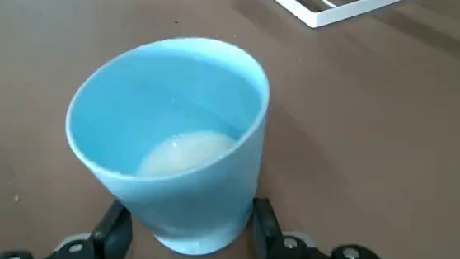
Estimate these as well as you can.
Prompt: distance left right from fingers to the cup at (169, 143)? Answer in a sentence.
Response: To line the gripper up with the cup at (169, 143), it needs to move 0.015 m to the left.

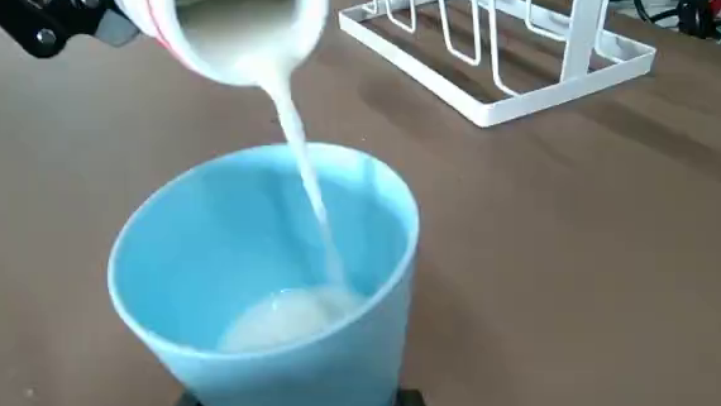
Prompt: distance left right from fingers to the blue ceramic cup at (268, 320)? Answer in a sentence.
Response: To line the gripper up with the blue ceramic cup at (268, 320), it needs to move 0.014 m to the left.

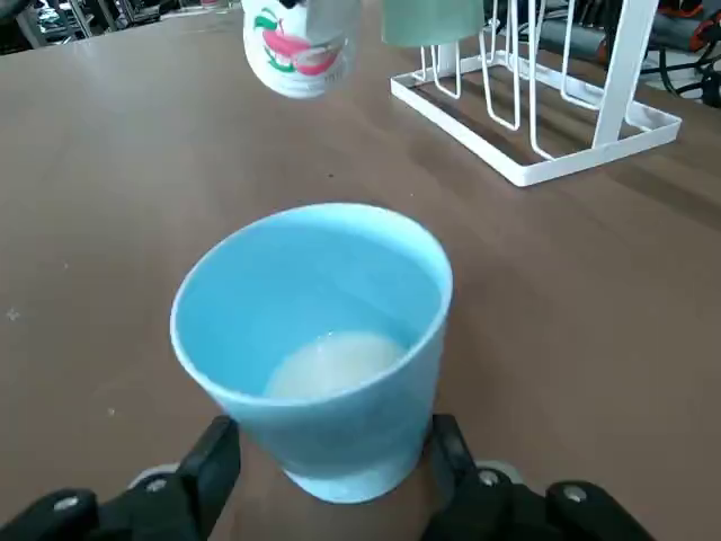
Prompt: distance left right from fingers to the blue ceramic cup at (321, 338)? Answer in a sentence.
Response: To line the gripper up with the blue ceramic cup at (321, 338), it needs to move 0.008 m to the left.

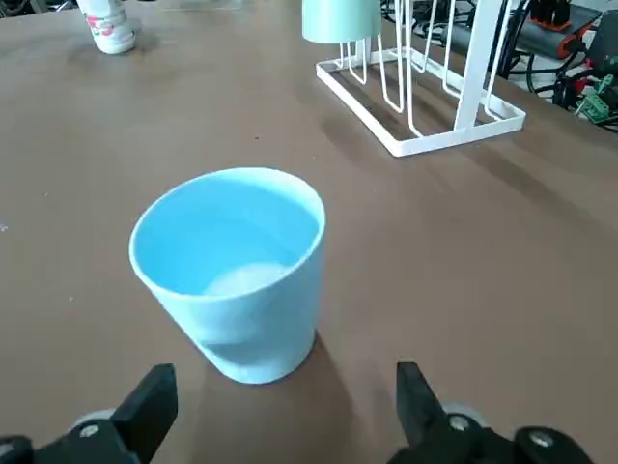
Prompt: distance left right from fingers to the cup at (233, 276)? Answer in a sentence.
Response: To line the gripper up with the cup at (233, 276), it needs to move 0.033 m to the left.

